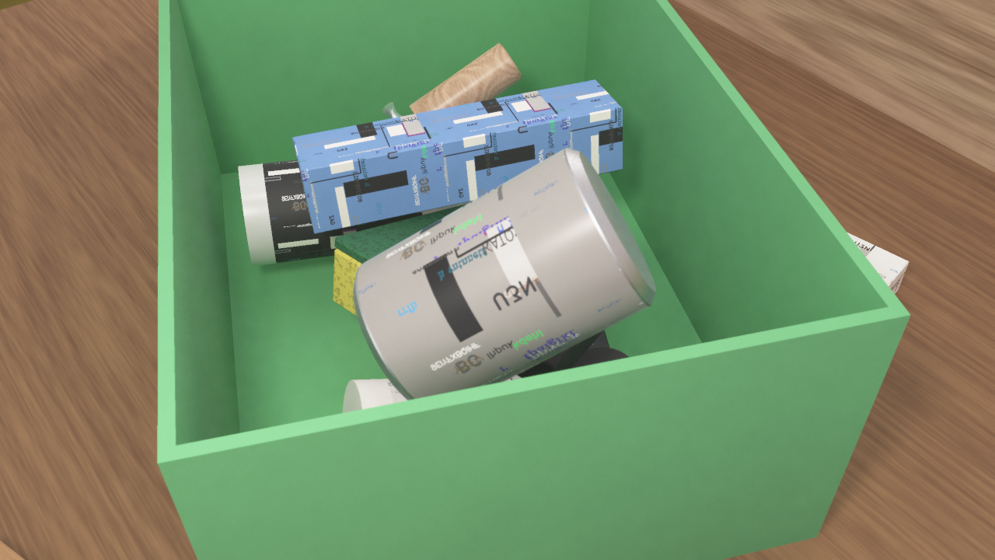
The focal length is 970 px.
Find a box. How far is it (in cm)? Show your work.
Pixel: (452, 152)
Edges: (303, 185), (622, 118)
Size in the image = √((622 − 303)² + (185 − 118)²) = 326 px
Actual size ≈ 18.5 cm
Depth = focal length × actual size / size in the image = 970 × 18.5 / 326 = 55.0 cm
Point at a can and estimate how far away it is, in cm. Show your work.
Pixel: (503, 281)
Edges: (457, 210), (539, 362)
Size in the image = √((539 − 457)² + (362 − 210)²) = 173 px
Actual size ≈ 7.1 cm
Depth = focal length × actual size / size in the image = 970 × 7.1 / 173 = 39.8 cm
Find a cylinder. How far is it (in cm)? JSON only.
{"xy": [473, 82], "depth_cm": 60.6}
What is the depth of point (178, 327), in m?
0.405
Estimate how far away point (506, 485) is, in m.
0.411
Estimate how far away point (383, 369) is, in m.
0.394
